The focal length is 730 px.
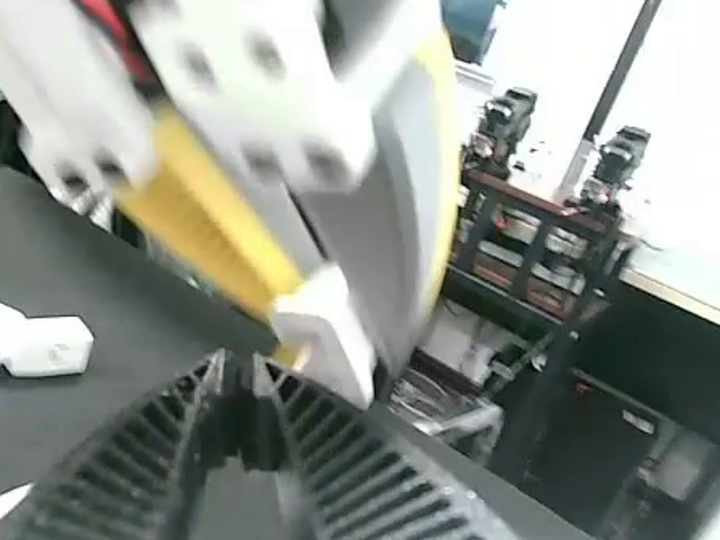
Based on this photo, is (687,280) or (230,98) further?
(687,280)

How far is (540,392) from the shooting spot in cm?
152.1

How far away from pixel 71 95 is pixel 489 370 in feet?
6.795

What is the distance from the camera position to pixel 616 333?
1865 millimetres

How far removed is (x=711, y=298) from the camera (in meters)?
1.623

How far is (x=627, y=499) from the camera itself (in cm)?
197.9

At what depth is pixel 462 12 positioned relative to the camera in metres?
2.303

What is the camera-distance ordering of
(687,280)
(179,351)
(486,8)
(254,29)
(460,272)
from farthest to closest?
(486,8)
(687,280)
(460,272)
(179,351)
(254,29)

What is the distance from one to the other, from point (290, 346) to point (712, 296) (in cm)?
167.6

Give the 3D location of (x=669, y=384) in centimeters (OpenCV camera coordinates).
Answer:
(73.8, 27.4, 182.6)

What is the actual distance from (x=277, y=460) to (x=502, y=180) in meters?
1.541

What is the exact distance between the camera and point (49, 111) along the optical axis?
0.365 feet

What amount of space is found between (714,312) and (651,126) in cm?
51.5

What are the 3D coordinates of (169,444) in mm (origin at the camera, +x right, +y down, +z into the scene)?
(-27, 24, 102)

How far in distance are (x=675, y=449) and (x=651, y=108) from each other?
2.766 feet

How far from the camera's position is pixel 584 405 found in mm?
1915

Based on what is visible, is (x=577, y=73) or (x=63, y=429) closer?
(x=63, y=429)

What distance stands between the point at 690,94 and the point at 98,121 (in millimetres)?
1909

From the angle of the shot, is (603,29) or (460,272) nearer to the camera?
(460,272)

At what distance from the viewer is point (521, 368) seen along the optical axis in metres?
1.951

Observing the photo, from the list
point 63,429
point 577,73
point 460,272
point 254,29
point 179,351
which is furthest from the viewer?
point 577,73

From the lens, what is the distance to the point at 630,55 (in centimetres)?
181.4

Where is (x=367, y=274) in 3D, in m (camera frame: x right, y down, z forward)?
(0.001, 0.001, 0.130)
